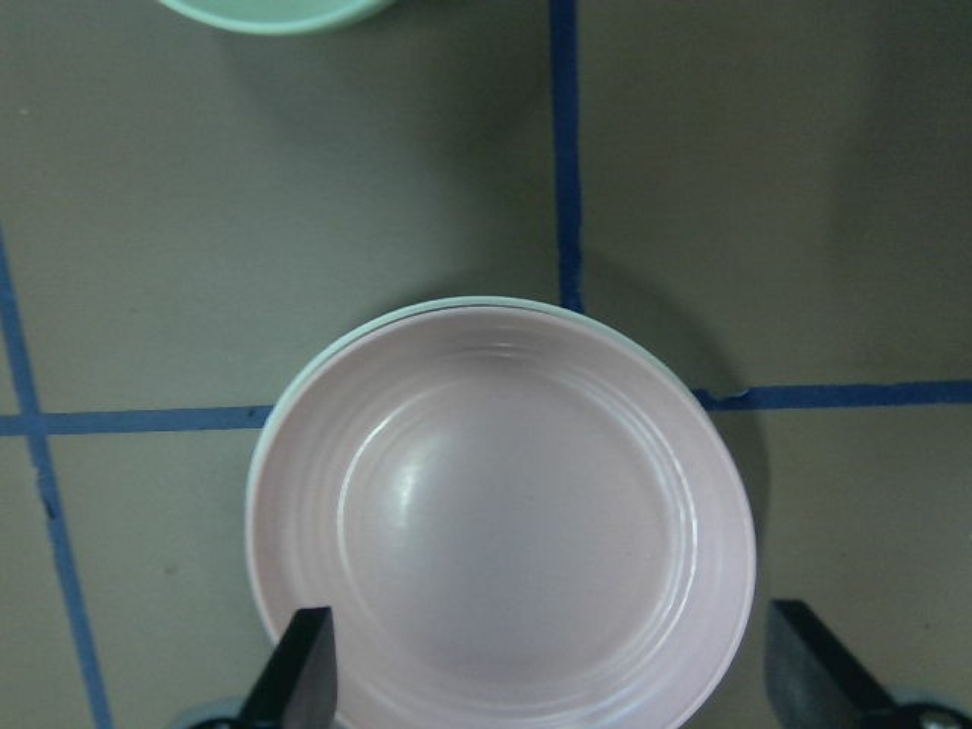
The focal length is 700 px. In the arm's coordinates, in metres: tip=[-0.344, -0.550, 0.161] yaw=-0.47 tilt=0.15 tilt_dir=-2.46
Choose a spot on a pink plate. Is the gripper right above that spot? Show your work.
Pink plate: pixel (508, 500)
Going straight down, the gripper lands at: (539, 409)
Error right in the image ~ -0.014 m
Error up in the image ~ -0.044 m
Image right, in the arm's axes = (cos(yaw), sin(yaw)) = (cos(-0.47), sin(-0.47)) = (0.892, -0.453)
Image up, in the arm's axes = (-sin(yaw), cos(yaw)) = (0.453, 0.892)
Move = error right * image right + error up * image up = -0.014 * (0.892, -0.453) + (-0.044) * (0.453, 0.892) = (-0.032, -0.033) m
Goal = tip + move = (-0.344, -0.550) + (-0.032, -0.033) = (-0.376, -0.583) m
Length of the move = sqrt((-0.032)**2 + (-0.033)**2) = 0.046 m
Lined up (within 0.02 m)? 0.046 >= 0.02, so no
